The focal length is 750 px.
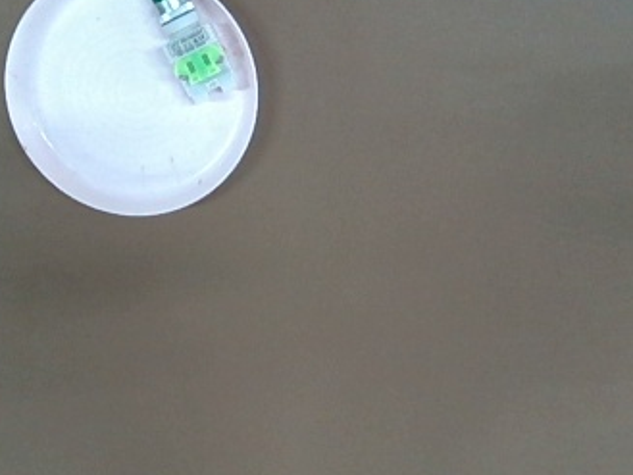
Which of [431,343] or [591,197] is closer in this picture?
[591,197]

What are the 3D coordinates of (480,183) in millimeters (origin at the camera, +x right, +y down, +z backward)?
(124, -41, -581)

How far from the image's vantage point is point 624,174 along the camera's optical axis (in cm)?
58.3

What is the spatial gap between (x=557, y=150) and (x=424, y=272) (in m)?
0.136

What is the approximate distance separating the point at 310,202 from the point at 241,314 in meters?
0.111

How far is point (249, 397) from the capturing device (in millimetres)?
637

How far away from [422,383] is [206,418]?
18.7 cm

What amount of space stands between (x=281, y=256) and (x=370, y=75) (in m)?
0.156

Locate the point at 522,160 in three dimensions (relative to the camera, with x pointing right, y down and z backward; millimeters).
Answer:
(154, -58, -576)

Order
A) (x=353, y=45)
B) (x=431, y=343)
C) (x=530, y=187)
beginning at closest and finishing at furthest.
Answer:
(x=353, y=45)
(x=530, y=187)
(x=431, y=343)

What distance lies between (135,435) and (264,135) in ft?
0.954

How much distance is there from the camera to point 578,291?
615 millimetres

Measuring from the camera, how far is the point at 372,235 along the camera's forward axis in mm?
592

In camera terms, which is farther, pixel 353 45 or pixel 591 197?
pixel 591 197

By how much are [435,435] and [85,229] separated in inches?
13.57

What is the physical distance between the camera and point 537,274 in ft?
1.995

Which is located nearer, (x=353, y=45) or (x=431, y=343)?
(x=353, y=45)

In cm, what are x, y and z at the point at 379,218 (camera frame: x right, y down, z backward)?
(4.8, -1.5, -58.7)

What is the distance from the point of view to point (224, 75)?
0.525 metres

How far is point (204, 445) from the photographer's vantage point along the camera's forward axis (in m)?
0.652

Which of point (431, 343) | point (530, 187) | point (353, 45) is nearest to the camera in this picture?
point (353, 45)

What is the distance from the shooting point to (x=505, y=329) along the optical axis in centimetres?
62.4

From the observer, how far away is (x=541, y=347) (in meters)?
0.631
